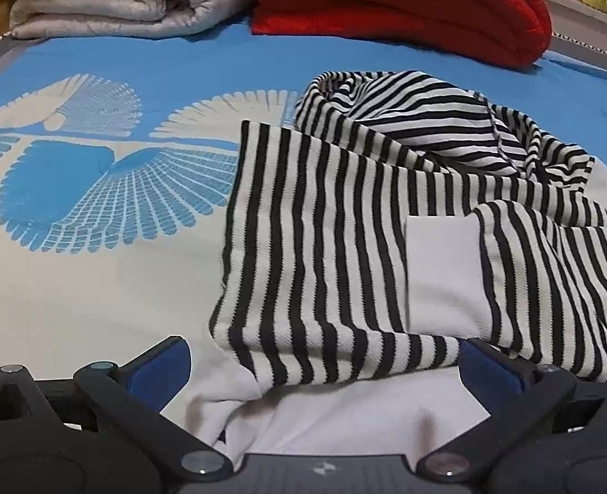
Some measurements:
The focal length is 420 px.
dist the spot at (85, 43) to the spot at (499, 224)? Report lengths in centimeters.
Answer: They're about 76.7 cm apart.
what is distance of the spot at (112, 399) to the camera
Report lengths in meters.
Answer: Somewhere near 0.080 m.
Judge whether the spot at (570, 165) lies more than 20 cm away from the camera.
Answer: yes
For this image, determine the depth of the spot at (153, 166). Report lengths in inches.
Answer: Roughly 15.0 in from the viewpoint.
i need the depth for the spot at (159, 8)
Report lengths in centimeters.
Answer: I'd estimate 63.4 cm.
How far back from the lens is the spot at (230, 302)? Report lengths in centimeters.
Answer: Its depth is about 23.4 cm.
